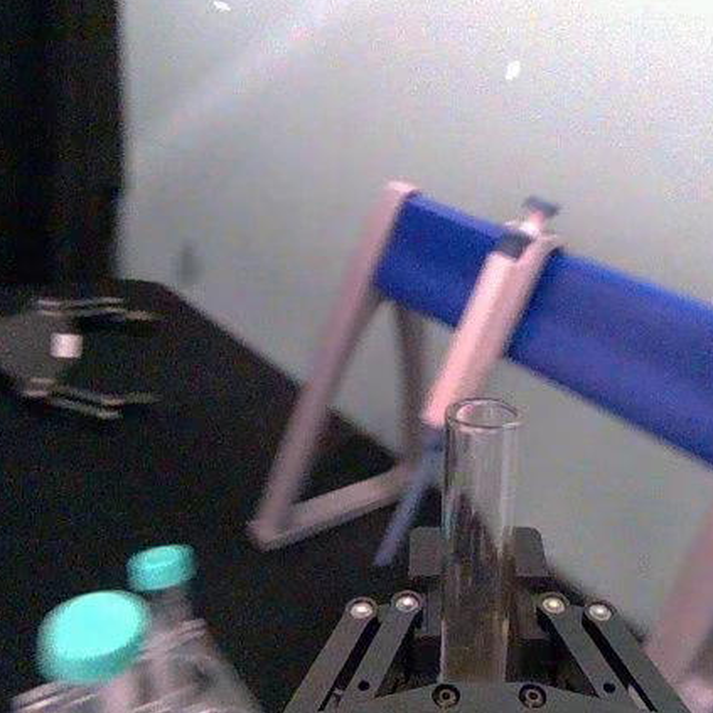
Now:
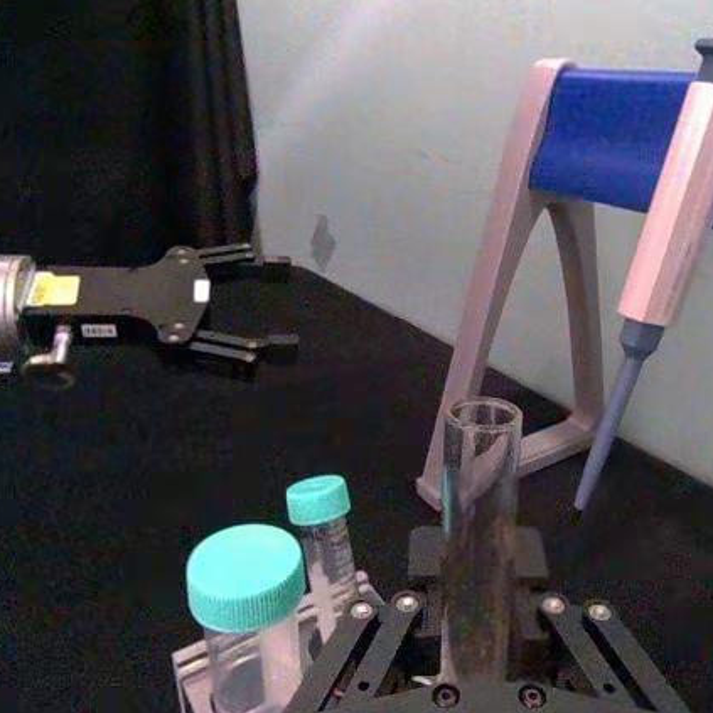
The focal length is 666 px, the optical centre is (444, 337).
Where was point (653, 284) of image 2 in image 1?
[451, 398]
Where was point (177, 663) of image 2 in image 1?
[19, 703]
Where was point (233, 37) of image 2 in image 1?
[114, 50]
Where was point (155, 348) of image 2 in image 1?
[13, 399]
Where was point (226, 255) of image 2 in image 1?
[92, 308]
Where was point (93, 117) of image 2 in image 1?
out of view
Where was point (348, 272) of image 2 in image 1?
[211, 301]
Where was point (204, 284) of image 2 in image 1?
[68, 338]
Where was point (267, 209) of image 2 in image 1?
[132, 223]
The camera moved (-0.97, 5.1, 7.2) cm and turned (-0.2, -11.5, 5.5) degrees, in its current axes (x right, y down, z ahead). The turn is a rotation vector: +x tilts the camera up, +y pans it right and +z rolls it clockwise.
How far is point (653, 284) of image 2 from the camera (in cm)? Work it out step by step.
Match in image 1: (451, 398)
Lens distortion: small
With the camera's turn undone = (451, 398) rotated by (0.2, 11.5, -5.5) degrees = (592, 390)
Shift in y = 390 − 284 = 106 px
Pixels from centre = 390 − 337 = 53 px
Depth = (focal length × move down − pixels from centre × move ahead) / shift = (666 × 5.1 − 53 × 7.2) / 106 = (3396.6 − 381.6) / 106 = 3015 / 106 = 28.4 cm
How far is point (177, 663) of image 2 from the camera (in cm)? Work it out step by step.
Match in image 1: (19, 703)
Lens distortion: small
With the camera's turn undone = (19, 703) rotated by (0.2, 11.5, -5.5) degrees = (220, 696)
Shift in x = 220 − 177 = 43 px
Pixels from centre = 220 − 444 = -224 px
Depth = (focal length × move right − pixels from centre × move ahead) / shift = (666 × (-0.97) − (-224) × 7.2) / 43 = (-646.02 − (-1612.8)) / 43 = 966.78 / 43 = 22.5 cm
